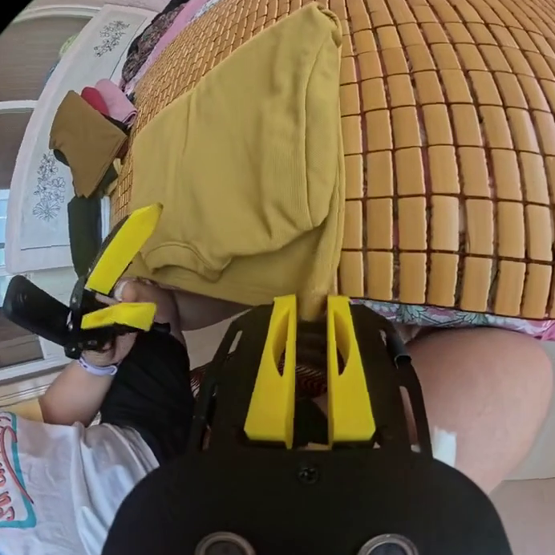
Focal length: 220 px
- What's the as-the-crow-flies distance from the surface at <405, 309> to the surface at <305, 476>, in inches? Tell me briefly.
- Just about 5.7 in.
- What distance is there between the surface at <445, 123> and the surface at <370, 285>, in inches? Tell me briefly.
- They're about 5.2 in apart.
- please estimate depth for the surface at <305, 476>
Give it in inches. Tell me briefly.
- The camera is 1.6 in from the surface at <305, 476>.
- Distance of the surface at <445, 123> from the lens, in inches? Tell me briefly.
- Estimated at 4.2 in.
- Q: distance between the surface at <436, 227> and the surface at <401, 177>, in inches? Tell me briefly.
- Roughly 1.7 in in a straight line.
